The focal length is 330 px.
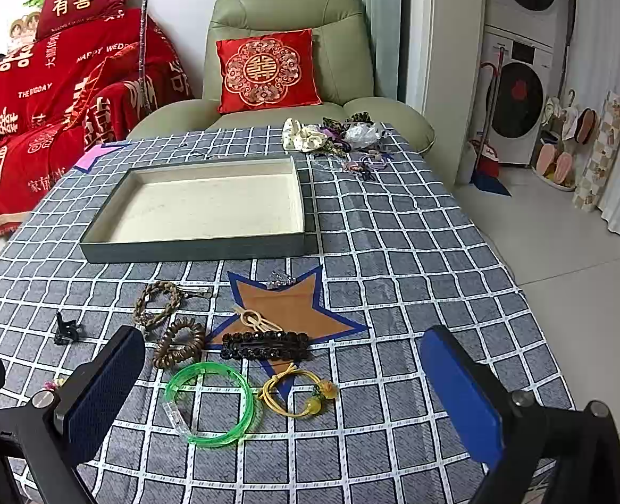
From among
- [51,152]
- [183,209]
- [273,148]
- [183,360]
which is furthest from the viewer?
[51,152]

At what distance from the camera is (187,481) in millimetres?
190

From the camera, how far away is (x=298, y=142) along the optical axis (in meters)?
0.586

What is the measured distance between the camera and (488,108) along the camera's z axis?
1.418 metres

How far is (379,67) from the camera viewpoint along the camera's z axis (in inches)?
51.53

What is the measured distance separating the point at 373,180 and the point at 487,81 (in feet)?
4.436

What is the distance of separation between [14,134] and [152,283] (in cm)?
198.5

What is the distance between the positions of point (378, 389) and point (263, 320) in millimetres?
127

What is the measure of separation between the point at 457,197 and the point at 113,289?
1628 mm

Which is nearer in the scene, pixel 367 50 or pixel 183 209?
pixel 183 209

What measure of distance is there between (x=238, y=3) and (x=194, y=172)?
1211mm

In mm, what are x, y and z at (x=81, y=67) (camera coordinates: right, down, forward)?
(-1218, -997, 1236)

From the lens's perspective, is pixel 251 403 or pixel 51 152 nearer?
pixel 251 403

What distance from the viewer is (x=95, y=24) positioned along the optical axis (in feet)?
3.809

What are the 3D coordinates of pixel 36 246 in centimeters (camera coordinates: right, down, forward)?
(-42.4, -0.2, 38.0)

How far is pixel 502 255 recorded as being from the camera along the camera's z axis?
4.090 ft

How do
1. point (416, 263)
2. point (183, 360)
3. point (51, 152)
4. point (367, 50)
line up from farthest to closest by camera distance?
1. point (367, 50)
2. point (51, 152)
3. point (416, 263)
4. point (183, 360)

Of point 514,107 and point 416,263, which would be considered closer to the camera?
point 416,263

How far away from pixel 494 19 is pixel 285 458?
194.9 cm

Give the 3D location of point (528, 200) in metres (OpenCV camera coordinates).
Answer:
(1.300, -0.281, 1.601)

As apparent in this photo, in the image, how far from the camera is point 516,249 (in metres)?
1.281

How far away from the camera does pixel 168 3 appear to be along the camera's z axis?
1349mm

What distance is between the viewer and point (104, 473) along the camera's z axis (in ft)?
0.590
